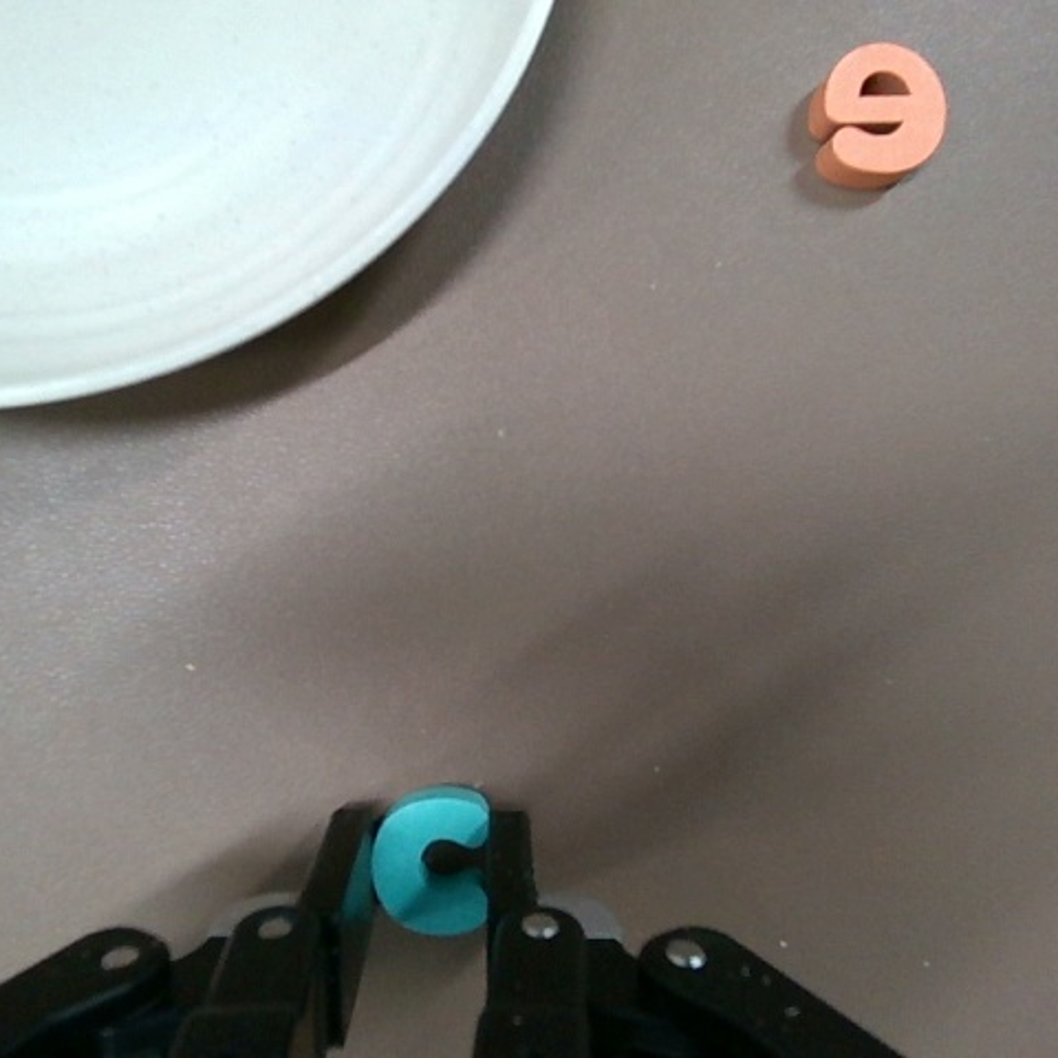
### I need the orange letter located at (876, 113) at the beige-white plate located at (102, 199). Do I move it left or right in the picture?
left

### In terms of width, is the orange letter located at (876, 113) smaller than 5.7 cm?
yes

